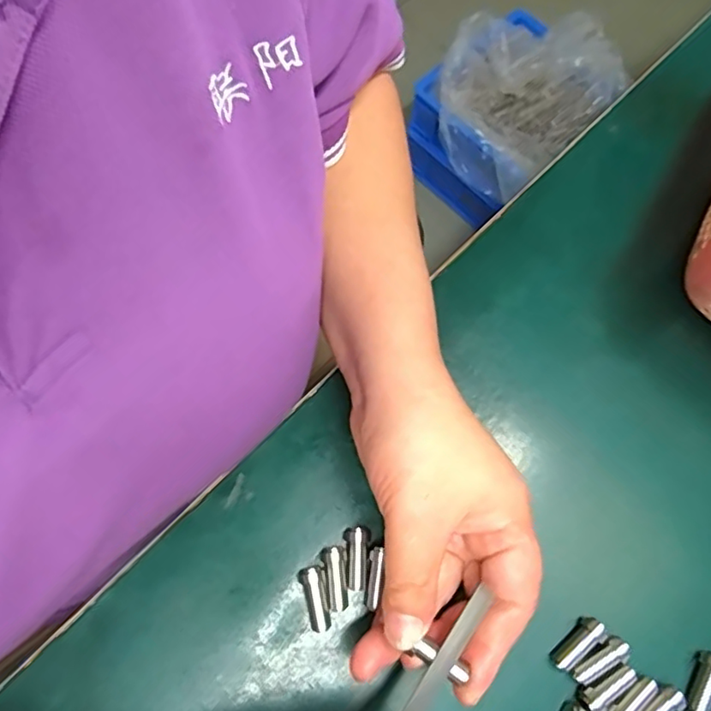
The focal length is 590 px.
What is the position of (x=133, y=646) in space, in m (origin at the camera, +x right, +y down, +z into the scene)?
(-0.096, 0.125, 0.254)

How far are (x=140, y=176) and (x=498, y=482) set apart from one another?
0.17m

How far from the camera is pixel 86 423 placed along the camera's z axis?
0.21 metres

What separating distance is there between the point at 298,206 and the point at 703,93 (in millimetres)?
305

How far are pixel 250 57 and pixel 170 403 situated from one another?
12.9cm

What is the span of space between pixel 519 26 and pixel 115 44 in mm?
1149

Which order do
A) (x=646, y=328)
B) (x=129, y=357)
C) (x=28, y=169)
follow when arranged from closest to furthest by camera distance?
(x=28, y=169) → (x=129, y=357) → (x=646, y=328)

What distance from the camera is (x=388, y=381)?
0.784 ft

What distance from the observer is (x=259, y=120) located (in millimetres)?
209

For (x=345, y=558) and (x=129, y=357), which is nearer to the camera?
(x=129, y=357)

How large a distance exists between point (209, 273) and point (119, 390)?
5.3 cm

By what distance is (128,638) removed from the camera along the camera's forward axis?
255mm

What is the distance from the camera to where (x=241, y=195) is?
21.3 cm

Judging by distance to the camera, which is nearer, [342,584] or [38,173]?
[38,173]

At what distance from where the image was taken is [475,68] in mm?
1092

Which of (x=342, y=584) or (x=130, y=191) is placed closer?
(x=130, y=191)

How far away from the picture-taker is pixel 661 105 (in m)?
0.38

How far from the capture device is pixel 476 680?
222 mm

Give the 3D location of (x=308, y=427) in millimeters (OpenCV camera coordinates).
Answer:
(-23, 35, 292)

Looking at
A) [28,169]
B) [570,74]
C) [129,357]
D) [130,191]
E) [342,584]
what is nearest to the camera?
[28,169]

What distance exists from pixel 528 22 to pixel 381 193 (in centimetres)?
104.5

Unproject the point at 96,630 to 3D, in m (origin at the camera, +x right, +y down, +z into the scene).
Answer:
(-0.112, 0.119, 0.255)

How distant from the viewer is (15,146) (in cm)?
16.1
